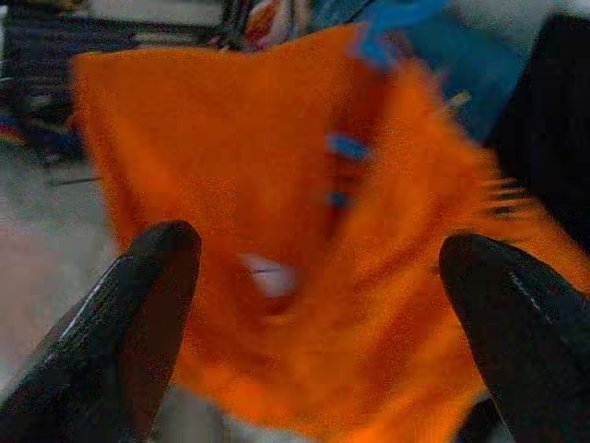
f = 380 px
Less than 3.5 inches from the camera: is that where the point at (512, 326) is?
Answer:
Yes
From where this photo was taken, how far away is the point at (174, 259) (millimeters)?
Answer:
About 81 millimeters
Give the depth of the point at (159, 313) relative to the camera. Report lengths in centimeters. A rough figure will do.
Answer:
About 7 centimeters
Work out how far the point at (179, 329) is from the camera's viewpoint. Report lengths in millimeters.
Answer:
About 86 millimeters
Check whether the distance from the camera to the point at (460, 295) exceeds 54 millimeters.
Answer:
Yes
